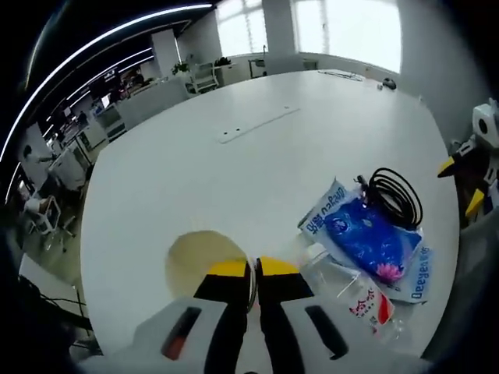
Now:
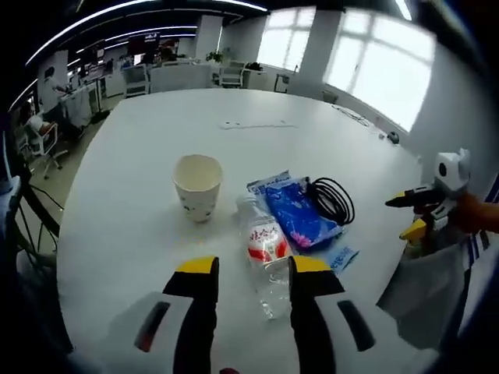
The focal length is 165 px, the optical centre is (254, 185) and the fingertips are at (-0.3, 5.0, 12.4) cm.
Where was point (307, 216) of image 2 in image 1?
[382, 235]
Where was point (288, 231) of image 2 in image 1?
[373, 270]
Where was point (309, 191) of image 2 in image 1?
[370, 196]
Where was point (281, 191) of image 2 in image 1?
[342, 213]
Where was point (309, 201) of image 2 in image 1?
[376, 210]
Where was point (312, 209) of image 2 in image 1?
[382, 221]
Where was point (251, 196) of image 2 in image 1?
[320, 248]
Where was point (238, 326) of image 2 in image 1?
out of view
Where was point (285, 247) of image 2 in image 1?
[386, 303]
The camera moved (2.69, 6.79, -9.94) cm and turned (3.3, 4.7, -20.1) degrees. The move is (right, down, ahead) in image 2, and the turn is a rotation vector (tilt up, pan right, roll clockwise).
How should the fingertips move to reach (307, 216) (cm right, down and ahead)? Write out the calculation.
In image 1: (382, 235)
Lens distortion: too large to triangulate
Depth ~ 25.5 cm
Right of the camera ~ 8.6 cm
Down from the camera ~ 5.1 cm
Offset = (right, down, depth) - fingertips = (8.6, 5.1, 25.5) - (-0.3, 5.0, 12.4) = (8.9, 0.1, 13.1) cm
Would the fingertips close on that exact spot? no
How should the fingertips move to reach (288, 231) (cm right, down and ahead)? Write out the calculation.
In image 1: (373, 270)
Lens distortion: too large to triangulate
Depth ~ 23.1 cm
Right of the camera ~ 4.9 cm
Down from the camera ~ 6.7 cm
Offset = (right, down, depth) - fingertips = (4.9, 6.7, 23.1) - (-0.3, 5.0, 12.4) = (5.2, 1.7, 10.7) cm
Would the fingertips close on that exact spot? no
